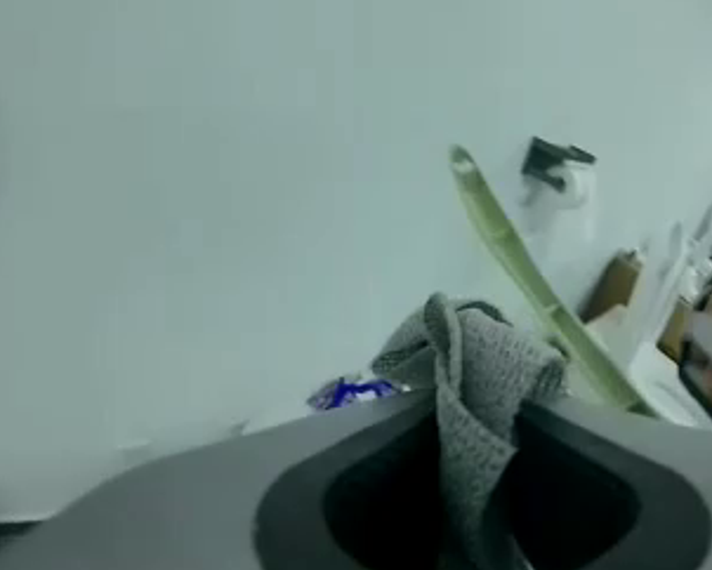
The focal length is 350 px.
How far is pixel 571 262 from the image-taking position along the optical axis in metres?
1.17

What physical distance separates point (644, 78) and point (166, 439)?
165.6 cm

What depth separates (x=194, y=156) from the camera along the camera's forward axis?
1.612 feet

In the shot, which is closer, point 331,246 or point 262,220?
point 262,220

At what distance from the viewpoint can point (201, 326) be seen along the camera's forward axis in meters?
0.68

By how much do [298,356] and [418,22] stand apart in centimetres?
71.5

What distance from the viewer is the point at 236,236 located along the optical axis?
23.50 inches

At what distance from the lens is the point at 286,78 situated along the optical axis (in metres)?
0.46

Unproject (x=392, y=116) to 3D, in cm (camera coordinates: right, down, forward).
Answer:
(5.2, -28.4, 56.2)

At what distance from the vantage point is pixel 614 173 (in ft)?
3.16

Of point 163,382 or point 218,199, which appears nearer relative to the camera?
point 218,199

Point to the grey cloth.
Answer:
(472, 375)

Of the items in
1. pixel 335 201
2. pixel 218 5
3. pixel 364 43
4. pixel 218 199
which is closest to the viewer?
pixel 218 5

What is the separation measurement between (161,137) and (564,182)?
80.5 cm

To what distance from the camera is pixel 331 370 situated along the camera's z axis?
91.7 cm

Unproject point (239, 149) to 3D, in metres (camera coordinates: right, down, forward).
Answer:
(-0.177, -0.190, 0.509)

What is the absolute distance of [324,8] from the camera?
414mm

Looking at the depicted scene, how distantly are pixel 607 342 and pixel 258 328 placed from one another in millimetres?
1131
